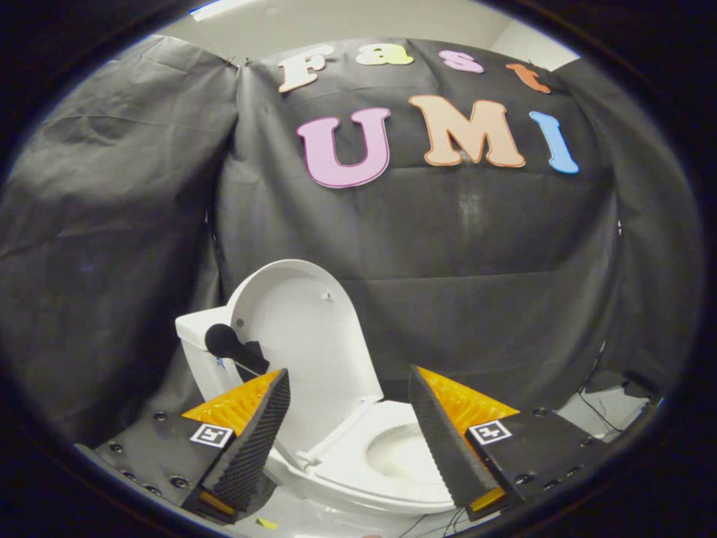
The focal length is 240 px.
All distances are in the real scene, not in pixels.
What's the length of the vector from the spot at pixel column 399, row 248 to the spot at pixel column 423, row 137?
Roughly 400 millimeters in a straight line.

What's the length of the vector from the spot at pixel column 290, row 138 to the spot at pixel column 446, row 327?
Roughly 870 millimeters in a straight line.

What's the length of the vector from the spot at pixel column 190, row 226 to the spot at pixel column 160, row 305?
Roughly 288 millimeters in a straight line.

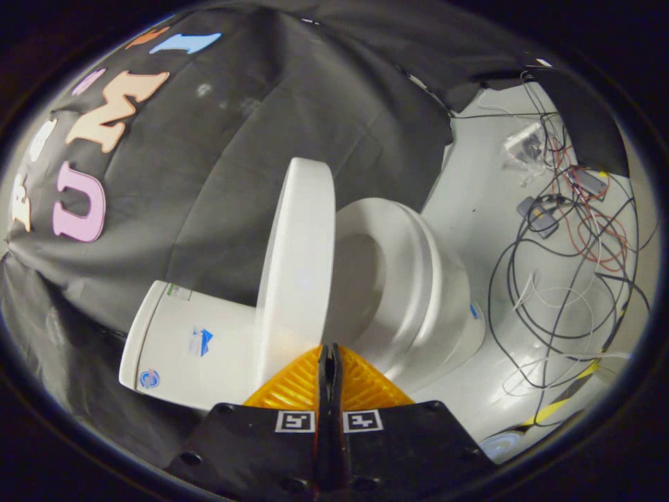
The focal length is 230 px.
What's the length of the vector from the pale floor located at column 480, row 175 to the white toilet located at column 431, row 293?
Roughly 622 millimeters in a straight line.

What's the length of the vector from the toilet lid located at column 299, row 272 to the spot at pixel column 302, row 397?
Roughly 81 millimeters in a straight line.

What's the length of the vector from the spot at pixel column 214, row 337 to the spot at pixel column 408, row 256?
Roughly 442 millimeters in a straight line.

